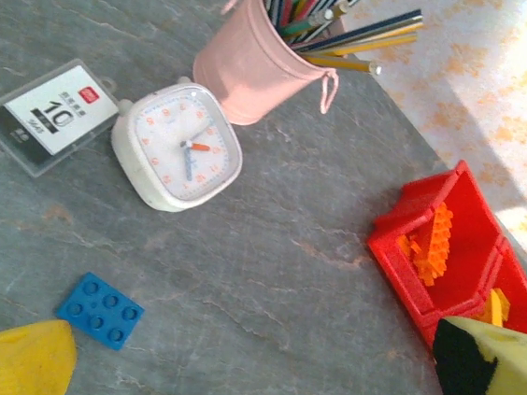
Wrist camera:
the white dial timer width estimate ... 9.5 centimeters.
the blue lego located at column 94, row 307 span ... 4.8 centimeters.
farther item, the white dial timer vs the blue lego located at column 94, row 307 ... The white dial timer.
